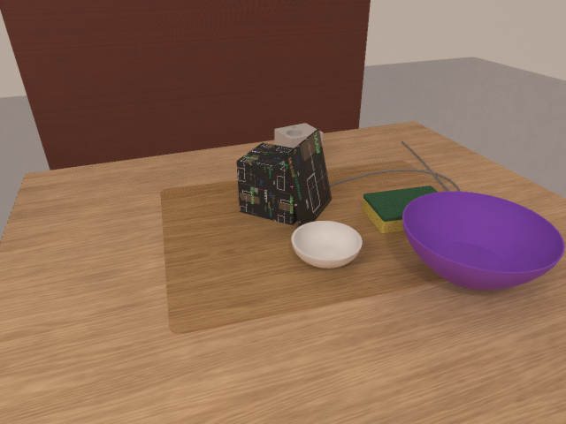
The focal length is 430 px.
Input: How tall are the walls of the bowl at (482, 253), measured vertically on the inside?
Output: 50 millimeters
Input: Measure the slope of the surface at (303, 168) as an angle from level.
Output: 77°
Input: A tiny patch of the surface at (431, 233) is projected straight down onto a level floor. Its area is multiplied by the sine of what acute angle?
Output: 44°
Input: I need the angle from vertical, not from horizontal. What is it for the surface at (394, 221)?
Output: 4°
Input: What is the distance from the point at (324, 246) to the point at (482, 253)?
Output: 181 millimeters
